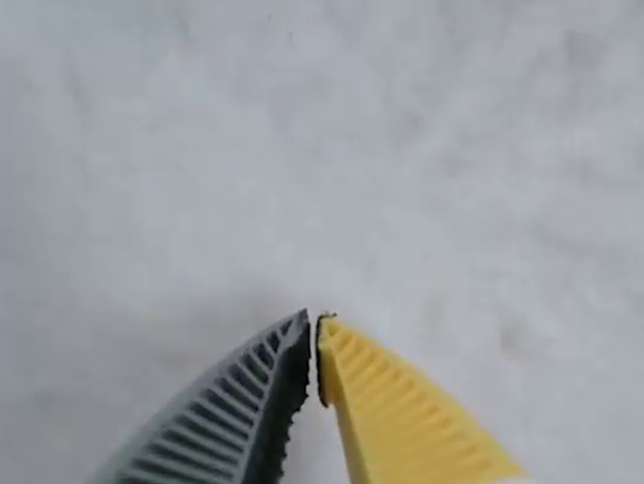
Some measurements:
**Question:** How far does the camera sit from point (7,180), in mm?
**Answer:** 156 mm

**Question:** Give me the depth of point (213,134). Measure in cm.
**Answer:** 15.5 cm

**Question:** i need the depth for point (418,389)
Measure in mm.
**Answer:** 106 mm

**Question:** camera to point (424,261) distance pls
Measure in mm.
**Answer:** 146 mm

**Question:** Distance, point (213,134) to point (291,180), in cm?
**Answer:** 2.6 cm

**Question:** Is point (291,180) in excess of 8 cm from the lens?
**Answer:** Yep

